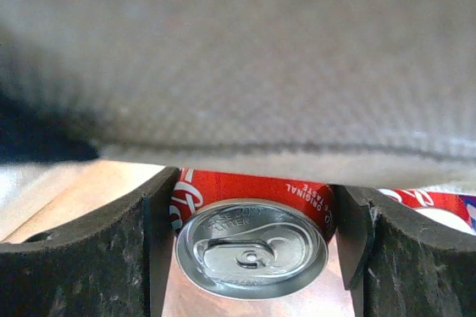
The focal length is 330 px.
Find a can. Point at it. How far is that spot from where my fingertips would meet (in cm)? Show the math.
Where the fingertips would meet: pixel (257, 169), depth ≈ 14.9 cm
Can: pixel (255, 235), depth ≈ 11.5 cm
Forward = object depth - fingertip depth = 11.5 - 14.9 = -3.4 cm
Right of the fingertips ≈ 0.1 cm
Down from the fingertips ≈ 1.8 cm
Total distance = √(forward² + right² + down²) = √((-3.4)² + 0.1² + 1.8²) = 3.8 cm
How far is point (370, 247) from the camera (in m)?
0.091
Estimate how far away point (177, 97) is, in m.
0.070
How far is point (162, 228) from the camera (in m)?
0.112
